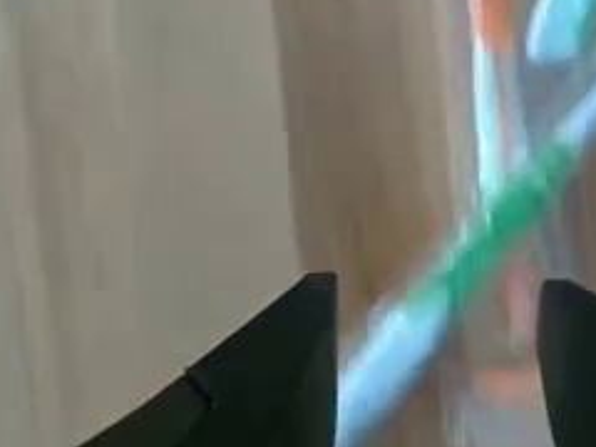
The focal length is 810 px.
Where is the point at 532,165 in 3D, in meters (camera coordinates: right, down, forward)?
(0.064, -0.016, 0.213)

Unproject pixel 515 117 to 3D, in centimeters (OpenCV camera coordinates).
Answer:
(6.0, -2.9, 21.4)

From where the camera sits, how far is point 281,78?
22.5 cm

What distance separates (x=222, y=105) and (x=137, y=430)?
0.545 ft

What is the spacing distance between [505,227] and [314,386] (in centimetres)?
14.4

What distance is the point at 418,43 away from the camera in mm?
220

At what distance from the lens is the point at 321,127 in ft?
0.734

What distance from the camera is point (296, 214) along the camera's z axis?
8.87 inches

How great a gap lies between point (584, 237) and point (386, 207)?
0.055m

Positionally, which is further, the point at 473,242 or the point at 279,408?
the point at 473,242

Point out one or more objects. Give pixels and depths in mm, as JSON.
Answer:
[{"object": "green-and-white toothbrush", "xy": [480, 232], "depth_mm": 214}]

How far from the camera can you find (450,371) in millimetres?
221

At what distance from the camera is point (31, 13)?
232mm

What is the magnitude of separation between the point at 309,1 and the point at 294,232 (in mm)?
65

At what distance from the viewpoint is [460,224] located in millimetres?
220

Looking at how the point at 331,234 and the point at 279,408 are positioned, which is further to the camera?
the point at 331,234

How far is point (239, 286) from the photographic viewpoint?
0.227m

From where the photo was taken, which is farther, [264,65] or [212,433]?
[264,65]
